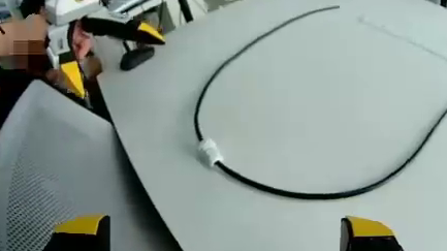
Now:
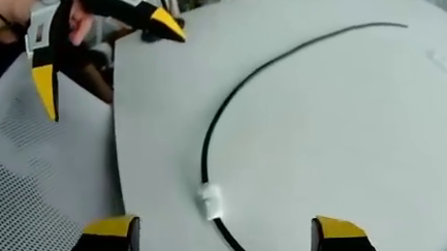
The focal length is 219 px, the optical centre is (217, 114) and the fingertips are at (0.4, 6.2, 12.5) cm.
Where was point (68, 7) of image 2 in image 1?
[72, 31]
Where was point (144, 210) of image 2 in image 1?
[157, 176]
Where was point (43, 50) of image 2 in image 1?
[66, 54]
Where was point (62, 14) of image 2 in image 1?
[70, 35]
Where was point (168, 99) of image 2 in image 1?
[157, 101]
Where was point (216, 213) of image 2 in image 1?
[215, 158]
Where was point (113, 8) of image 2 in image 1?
[107, 28]
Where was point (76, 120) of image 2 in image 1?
[85, 133]
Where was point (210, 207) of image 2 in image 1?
[210, 155]
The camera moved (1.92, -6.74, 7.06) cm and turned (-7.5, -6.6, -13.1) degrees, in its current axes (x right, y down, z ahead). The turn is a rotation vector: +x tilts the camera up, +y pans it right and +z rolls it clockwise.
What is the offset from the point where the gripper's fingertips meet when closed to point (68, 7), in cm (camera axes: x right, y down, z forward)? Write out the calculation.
In image 1: (72, 31)
Lens distortion: too large to triangulate
Depth by eye ≈ 18.2 cm
Right of the camera ≈ -16.8 cm
Down from the camera ≈ -12.0 cm
Offset = (right, down, depth) − fingertips = (-16.8, -12.0, 18.2) − (0.4, 6.2, 12.5) = (-17.2, -18.2, 5.7) cm
Between the fingers? no
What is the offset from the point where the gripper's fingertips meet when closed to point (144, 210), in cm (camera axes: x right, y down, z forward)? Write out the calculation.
In image 1: (157, 176)
Lens distortion: too large to triangulate
Depth by eye ≈ 19.4 cm
Right of the camera ≈ -7.3 cm
Down from the camera ≈ 9.6 cm
Offset = (right, down, depth) − fingertips = (-7.3, 9.6, 19.4) − (0.4, 6.2, 12.5) = (-7.7, 3.4, 6.9) cm
Between the fingers? no
